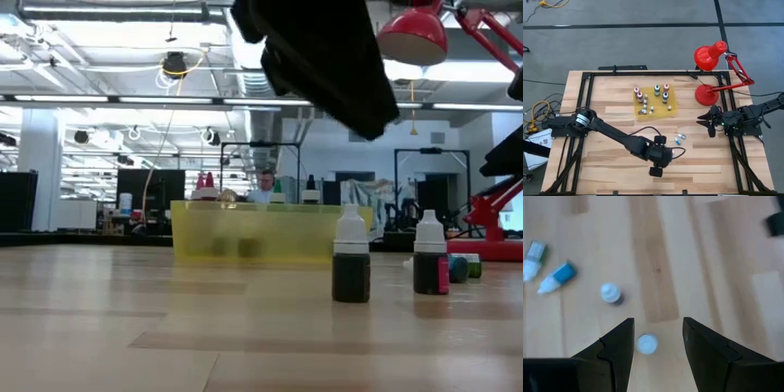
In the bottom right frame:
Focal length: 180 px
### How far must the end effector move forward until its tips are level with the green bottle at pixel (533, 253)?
About 10.5 cm.

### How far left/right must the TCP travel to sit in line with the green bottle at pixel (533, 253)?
Left 13.6 cm.

